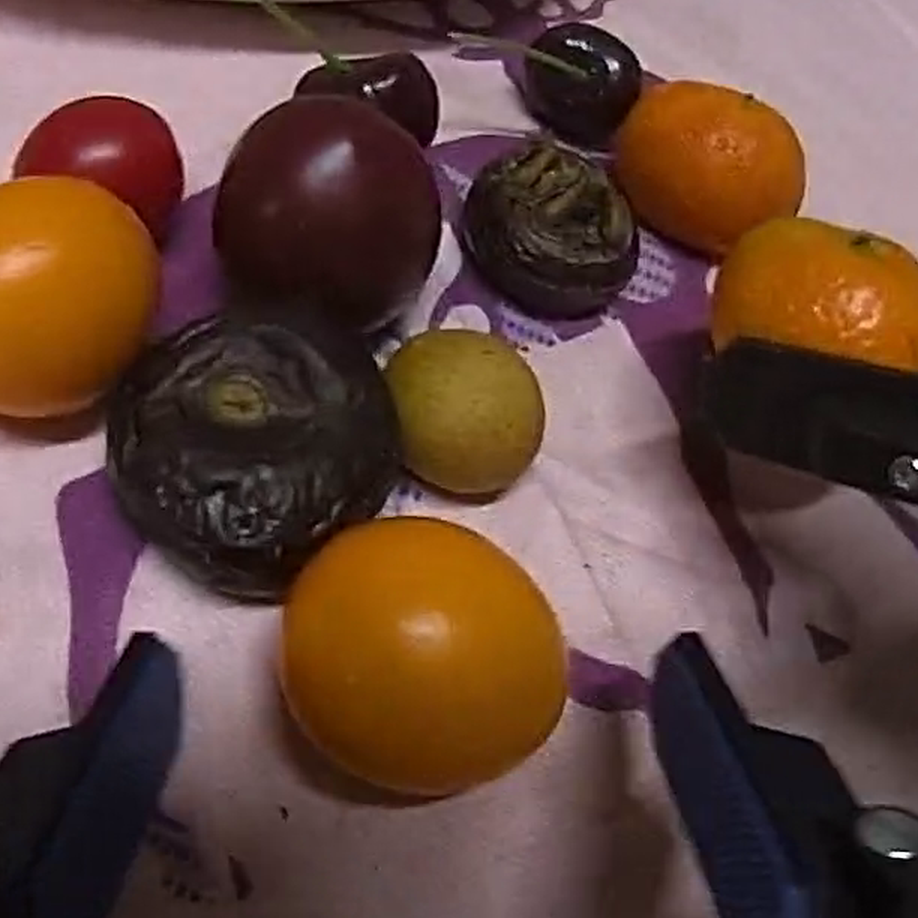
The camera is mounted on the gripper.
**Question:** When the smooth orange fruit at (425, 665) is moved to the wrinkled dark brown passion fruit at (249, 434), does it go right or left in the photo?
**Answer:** Left

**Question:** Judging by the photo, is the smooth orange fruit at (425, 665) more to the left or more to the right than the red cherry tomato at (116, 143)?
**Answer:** Right

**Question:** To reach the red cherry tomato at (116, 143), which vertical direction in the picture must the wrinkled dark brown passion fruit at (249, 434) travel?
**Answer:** Up

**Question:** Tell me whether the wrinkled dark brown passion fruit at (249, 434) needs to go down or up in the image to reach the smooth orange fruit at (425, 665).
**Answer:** Down

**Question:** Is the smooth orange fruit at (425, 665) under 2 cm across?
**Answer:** No

